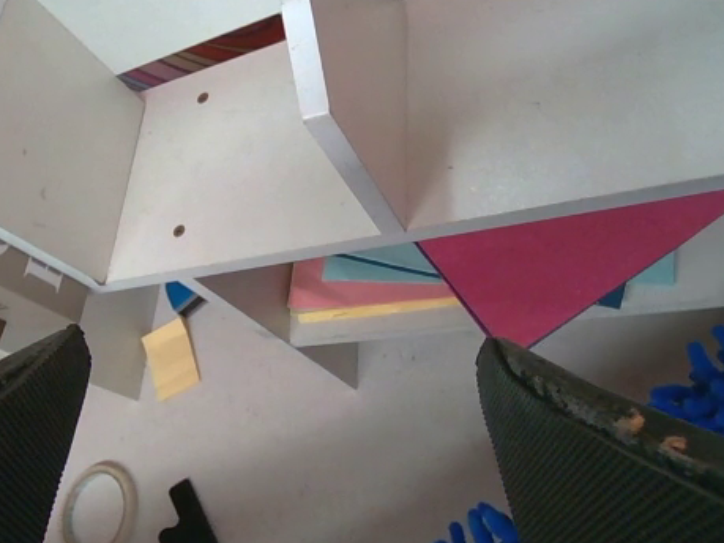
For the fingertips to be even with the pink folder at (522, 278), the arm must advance 15 centimetres.
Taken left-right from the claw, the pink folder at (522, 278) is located 14 centimetres right.
